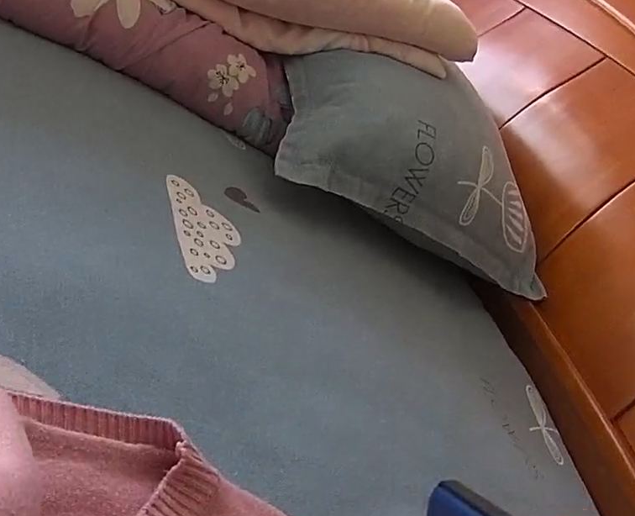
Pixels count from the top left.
> Need depth of the spot at pixel (13,75) from the camera.
(A) 493 mm
(B) 833 mm
A
> Based on this photo, what's the distance between the spot at pixel (296,402) and the spot at pixel (387,266)?
(A) 168 mm
(B) 742 mm
(C) 354 mm
(D) 1558 mm
C
> Tell me how far into the scene the spot at pixel (296,402) sits, measured from the camera.
(A) 262 mm
(B) 407 mm
B
